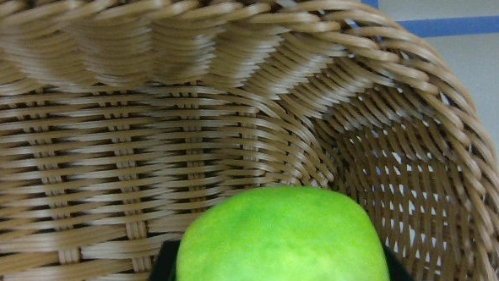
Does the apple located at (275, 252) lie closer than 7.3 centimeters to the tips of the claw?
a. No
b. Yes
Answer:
b
